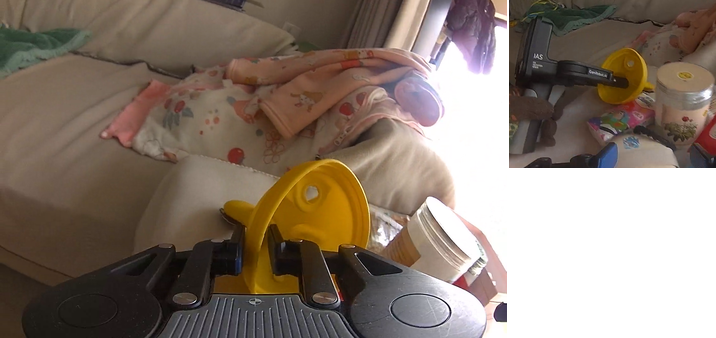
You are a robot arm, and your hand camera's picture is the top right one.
depth from camera for the spot at pixel x=704, y=108
=> 20.9 centimeters.
Report the depth value at the spot at pixel x=656, y=157.
=> 19.7 centimeters.
Looking at this photo, what's the depth of the spot at pixel x=683, y=90?
=> 19.6 centimeters.
Tell me the distance from the viewpoint to the spot at pixel x=601, y=50.
=> 71.3 centimeters.
How much is the distance from the spot at pixel x=609, y=3 to the spot at pixel x=704, y=108?
=> 102.6 centimeters.
What's the depth of the spot at pixel x=587, y=89 in this frame?
=> 39.5 centimeters.
Need the farther of the spot at pixel x=609, y=3 and the spot at pixel x=601, y=111 from the camera.
=> The spot at pixel x=609, y=3.
